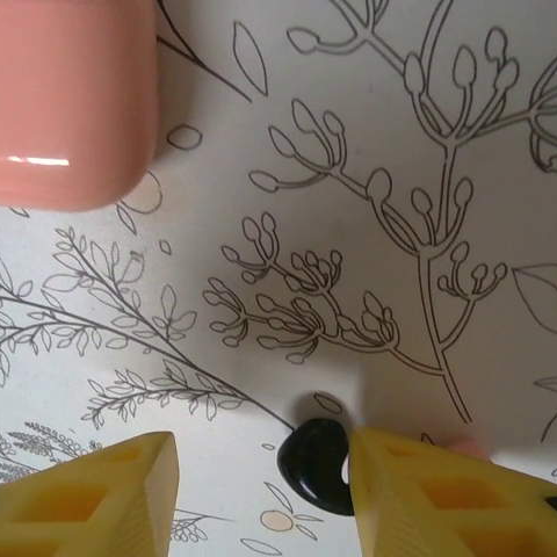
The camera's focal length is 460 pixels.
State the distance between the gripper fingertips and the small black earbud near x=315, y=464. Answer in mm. 12 mm.
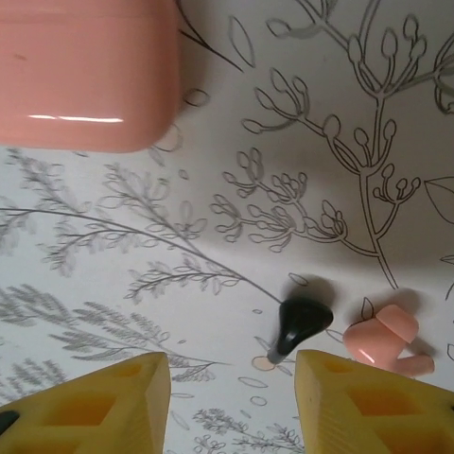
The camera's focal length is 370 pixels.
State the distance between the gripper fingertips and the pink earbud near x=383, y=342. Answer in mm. 50 mm.
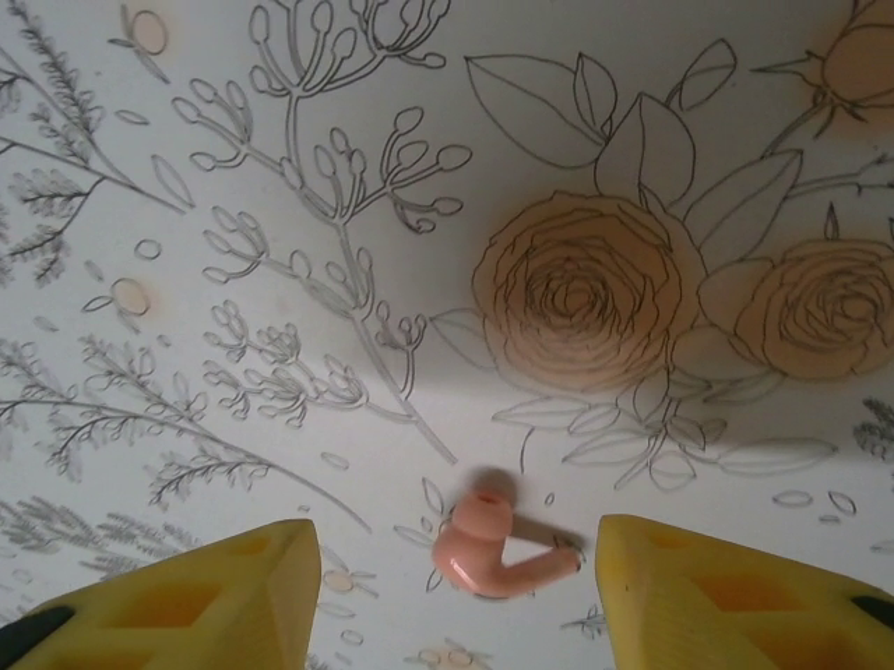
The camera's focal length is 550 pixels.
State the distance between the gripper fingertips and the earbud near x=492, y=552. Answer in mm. 26 mm.
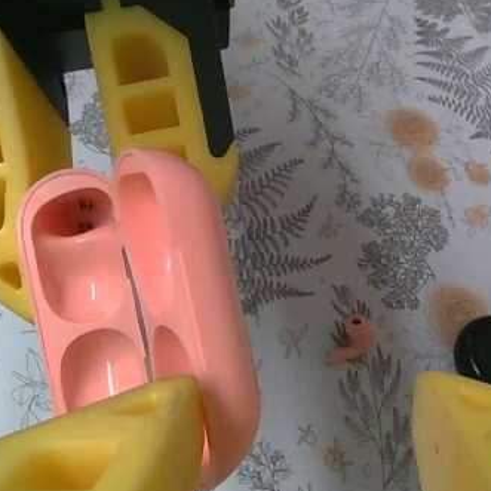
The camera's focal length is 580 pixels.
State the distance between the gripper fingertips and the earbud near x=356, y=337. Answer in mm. 217 mm.
